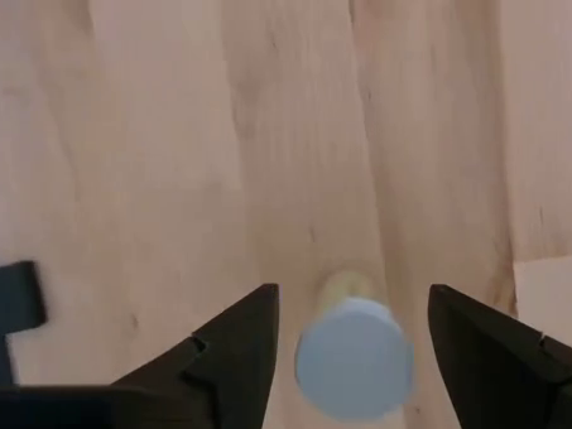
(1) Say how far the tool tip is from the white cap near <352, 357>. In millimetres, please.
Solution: 19
